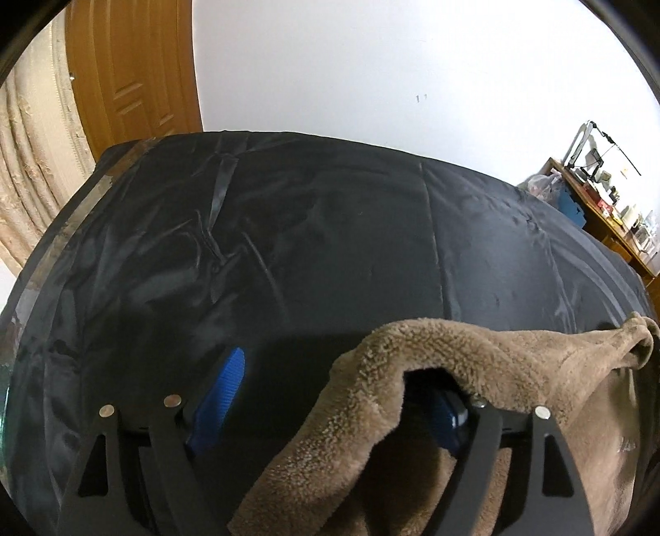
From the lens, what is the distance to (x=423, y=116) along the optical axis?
1102 mm

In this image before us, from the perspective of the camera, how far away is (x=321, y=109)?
116.3 cm

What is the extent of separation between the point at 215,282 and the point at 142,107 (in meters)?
1.242

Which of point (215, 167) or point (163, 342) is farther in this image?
point (215, 167)

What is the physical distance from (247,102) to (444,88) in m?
1.079

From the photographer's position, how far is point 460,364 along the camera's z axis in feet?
0.251

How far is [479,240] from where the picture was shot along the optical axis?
0.713 feet

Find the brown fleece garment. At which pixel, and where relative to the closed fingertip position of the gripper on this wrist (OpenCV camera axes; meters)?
(474, 355), offset (0.053, -0.008, -0.054)

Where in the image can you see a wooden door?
(132, 70)

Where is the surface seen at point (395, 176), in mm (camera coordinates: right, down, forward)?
(77, -113, 258)

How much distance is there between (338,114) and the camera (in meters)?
1.175

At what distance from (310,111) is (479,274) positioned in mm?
1358

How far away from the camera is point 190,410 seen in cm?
6.6

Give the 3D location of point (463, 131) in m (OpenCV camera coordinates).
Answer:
(0.781, -0.838, 1.112)

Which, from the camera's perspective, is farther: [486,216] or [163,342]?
[486,216]

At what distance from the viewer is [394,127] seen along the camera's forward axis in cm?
119.3

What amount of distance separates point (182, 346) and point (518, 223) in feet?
1.203

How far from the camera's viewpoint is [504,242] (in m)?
0.222
